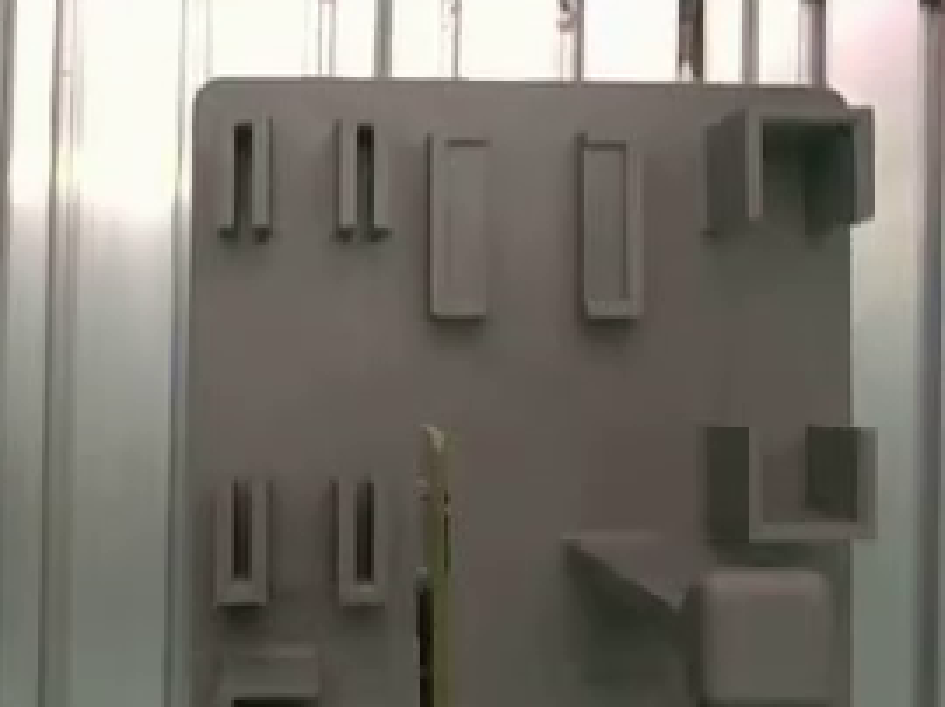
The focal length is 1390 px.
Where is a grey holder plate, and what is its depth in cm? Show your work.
Position in the image: (638, 383)
Edges: (176, 432), (873, 432)
Size in pixels = 873 - 176 = 697 px
Physical size ≈ 20.7 cm
Depth = focal length × physical size / size in pixels = 1390 × 20.7 / 697 = 41.3 cm
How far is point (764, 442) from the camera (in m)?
0.435
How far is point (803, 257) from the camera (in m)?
0.440
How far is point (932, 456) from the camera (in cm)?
44.6
